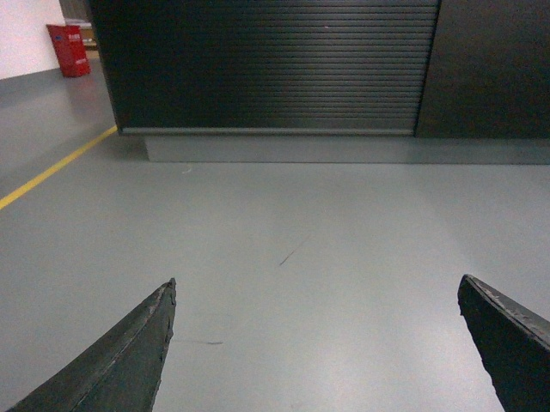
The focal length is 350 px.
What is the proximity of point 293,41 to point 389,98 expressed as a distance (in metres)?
0.472

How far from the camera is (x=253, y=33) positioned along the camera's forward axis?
1.390 meters

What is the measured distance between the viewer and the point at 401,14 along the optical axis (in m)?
1.310

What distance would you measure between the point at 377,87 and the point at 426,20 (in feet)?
0.969

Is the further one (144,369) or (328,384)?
(328,384)

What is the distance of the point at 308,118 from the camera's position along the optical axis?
1.572 meters

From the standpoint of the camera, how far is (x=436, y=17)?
1.304 metres

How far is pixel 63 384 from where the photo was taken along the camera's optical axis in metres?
0.065

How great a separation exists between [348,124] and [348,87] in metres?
0.159

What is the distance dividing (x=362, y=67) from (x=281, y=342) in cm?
116.2

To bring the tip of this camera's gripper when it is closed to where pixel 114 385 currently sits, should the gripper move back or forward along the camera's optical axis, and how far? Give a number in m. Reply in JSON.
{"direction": "back", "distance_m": 0.031}

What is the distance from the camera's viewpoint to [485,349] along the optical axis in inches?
3.40

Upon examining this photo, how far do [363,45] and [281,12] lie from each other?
1.162 ft

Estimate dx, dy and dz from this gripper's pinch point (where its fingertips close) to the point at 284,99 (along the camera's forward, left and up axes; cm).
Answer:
(143.3, -0.1, 52.4)

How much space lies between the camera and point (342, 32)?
1.380 m

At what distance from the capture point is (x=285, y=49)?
1429mm

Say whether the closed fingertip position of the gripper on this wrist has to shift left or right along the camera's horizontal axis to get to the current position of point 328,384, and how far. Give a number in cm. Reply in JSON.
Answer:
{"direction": "right", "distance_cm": 8.5}

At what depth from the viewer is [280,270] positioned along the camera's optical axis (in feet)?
3.345

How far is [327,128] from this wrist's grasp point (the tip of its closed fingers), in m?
1.556

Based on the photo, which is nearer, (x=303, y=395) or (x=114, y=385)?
(x=114, y=385)

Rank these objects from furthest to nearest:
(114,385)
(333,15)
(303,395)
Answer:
(333,15)
(303,395)
(114,385)

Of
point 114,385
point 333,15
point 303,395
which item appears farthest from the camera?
point 333,15

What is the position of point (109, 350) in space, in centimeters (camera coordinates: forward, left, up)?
(7.3, 3.7, -2.9)

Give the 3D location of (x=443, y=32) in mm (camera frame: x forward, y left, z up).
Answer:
(1315, -612, 691)

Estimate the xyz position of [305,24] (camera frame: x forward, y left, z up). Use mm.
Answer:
(1379, -91, 756)

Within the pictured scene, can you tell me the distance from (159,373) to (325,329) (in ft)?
2.558
